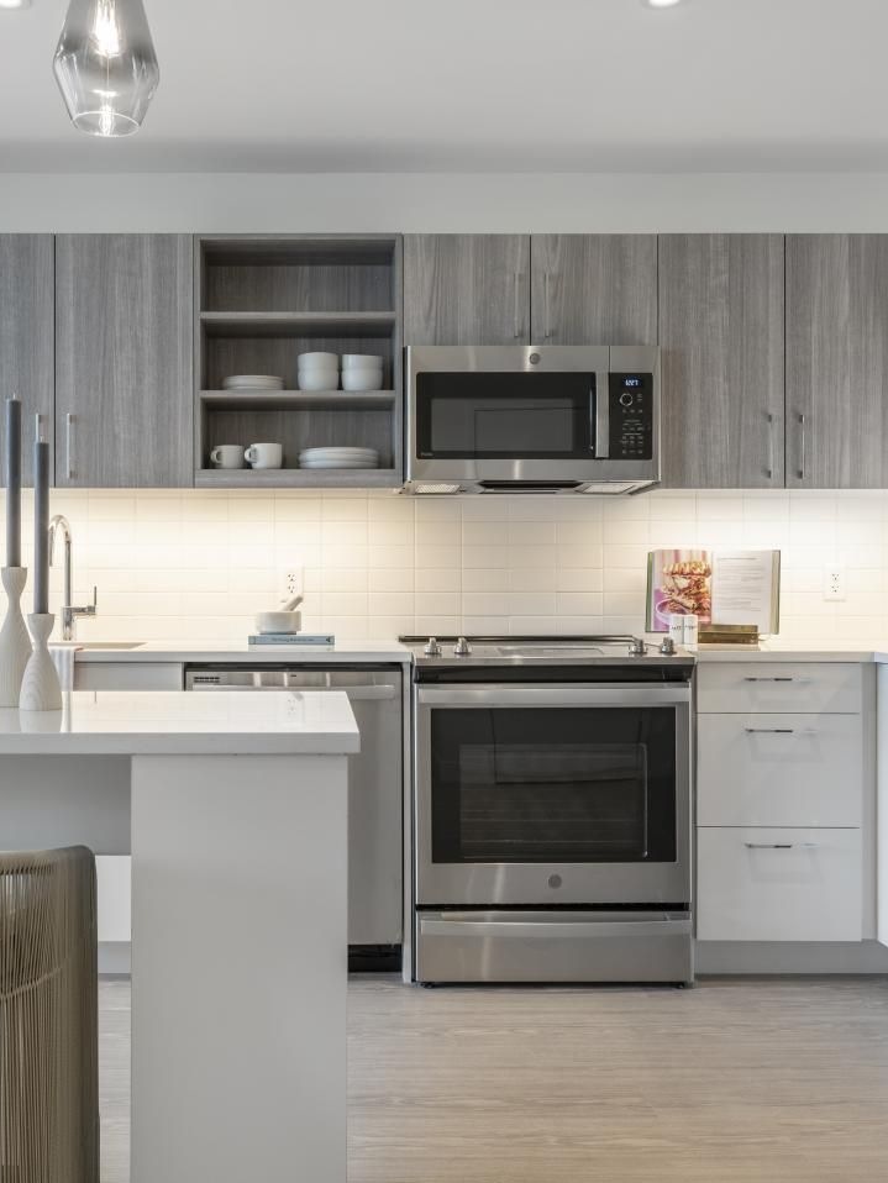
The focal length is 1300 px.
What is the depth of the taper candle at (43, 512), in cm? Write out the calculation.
Opposite edges: (42, 432), (42, 614)
Actual size ≈ 28.0 cm
Size in pixels = 614 − 432 = 182 px
Distance from the camera = focal length × actual size ÷ size in pixels = 1300 × 28.0 ÷ 182 = 200.0 cm
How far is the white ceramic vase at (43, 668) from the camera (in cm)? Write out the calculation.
Opposite edges: (41, 613), (40, 711)
Actual size ≈ 14.3 cm
Size in pixels = √((41 − 40)² + (711 − 613)²) = 98 px
Distance from the camera = focal length × actual size ÷ size in pixels = 1300 × 14.3 ÷ 98 = 189.7 cm
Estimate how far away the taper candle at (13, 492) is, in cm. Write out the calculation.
Opposite edges: (13, 397), (13, 567)
Actual size ≈ 25.6 cm
Size in pixels = 567 − 397 = 170 px
Distance from the camera = focal length × actual size ÷ size in pixels = 1300 × 25.6 ÷ 170 = 195.8 cm
